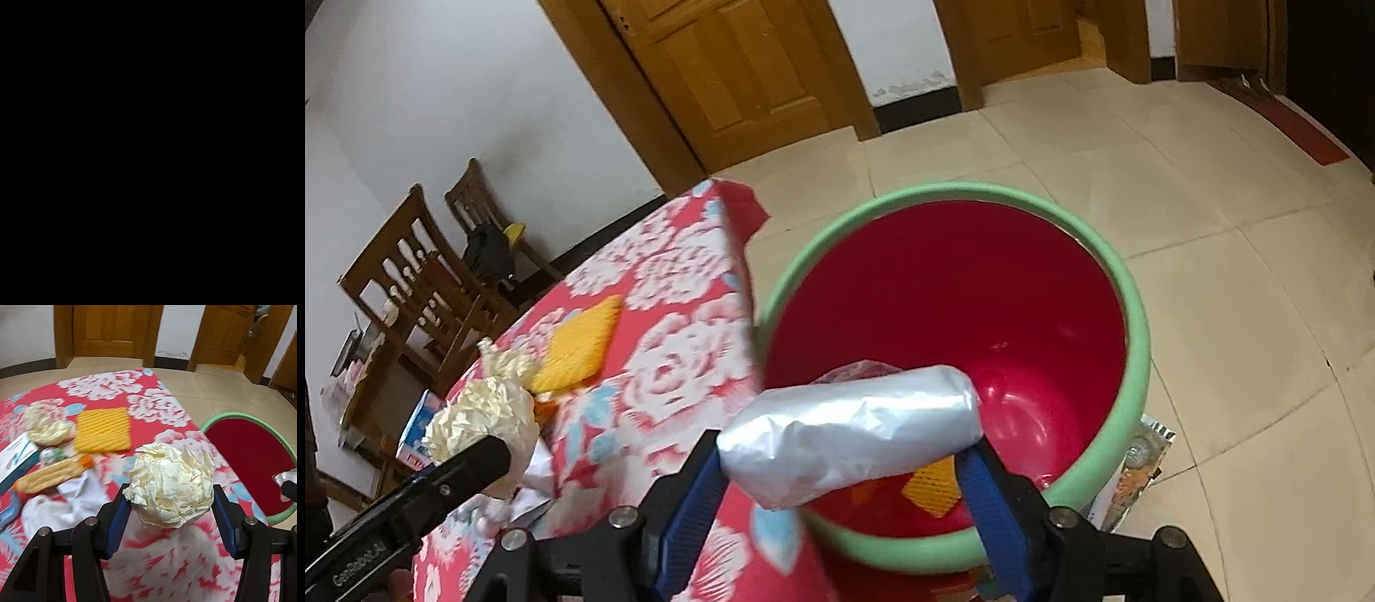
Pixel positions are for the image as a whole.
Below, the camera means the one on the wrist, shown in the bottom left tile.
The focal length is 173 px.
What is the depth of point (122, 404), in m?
0.286
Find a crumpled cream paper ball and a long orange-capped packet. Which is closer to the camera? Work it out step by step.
Crumpled cream paper ball: pixel (171, 482), depth ≈ 9.3 cm
Long orange-capped packet: pixel (55, 474), depth ≈ 14.3 cm
Comparison: 9.3 < 14.3
Closer to the camera: crumpled cream paper ball
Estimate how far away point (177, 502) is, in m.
0.093
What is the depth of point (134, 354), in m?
1.637
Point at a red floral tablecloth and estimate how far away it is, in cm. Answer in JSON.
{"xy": [148, 566], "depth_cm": 13.8}
